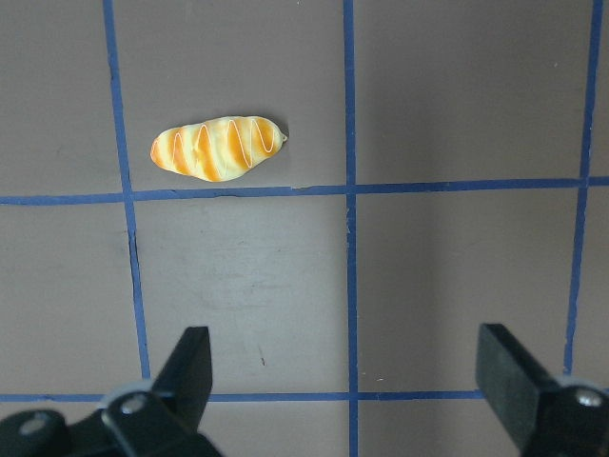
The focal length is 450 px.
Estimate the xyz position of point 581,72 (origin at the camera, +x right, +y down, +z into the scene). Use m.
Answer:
(0.268, -0.153, 0.441)

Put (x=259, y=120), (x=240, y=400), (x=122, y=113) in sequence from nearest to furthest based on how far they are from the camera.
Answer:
1. (x=259, y=120)
2. (x=122, y=113)
3. (x=240, y=400)

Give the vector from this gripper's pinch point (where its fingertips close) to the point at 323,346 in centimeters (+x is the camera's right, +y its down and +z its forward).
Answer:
(0.1, 9.7, 34.9)

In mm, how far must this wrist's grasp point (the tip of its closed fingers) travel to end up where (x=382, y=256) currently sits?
333

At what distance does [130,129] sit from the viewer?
468 mm

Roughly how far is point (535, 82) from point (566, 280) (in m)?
0.213

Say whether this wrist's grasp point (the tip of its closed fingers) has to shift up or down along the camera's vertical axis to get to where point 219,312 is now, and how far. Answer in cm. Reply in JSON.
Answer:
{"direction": "down", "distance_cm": 5.9}

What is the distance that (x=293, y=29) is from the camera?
0.443 m

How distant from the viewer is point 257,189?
1.561ft

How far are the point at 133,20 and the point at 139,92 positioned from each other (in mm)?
70

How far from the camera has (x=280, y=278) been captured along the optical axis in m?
0.494

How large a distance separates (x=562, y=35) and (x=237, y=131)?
0.332 metres

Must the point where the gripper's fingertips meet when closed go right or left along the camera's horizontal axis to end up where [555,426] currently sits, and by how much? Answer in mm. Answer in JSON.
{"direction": "right", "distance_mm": 37}

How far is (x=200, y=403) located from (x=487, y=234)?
41.4 cm

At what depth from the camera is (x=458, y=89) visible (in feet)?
1.472

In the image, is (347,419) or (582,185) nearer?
(582,185)

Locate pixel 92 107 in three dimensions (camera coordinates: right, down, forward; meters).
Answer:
(-0.230, -0.126, 0.465)

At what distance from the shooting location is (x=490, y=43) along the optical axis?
17.29 inches

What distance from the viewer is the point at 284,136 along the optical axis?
1.480ft

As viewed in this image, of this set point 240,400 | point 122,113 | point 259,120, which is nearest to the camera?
point 259,120

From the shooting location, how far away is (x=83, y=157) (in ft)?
1.561

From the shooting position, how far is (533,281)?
48.4cm

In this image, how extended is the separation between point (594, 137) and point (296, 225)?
319mm

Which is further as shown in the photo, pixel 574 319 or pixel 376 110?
pixel 574 319

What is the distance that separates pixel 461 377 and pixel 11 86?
58.4 cm

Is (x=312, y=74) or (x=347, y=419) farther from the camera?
(x=347, y=419)

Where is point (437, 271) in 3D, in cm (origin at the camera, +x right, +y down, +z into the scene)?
(13.6, 4.9, 48.7)
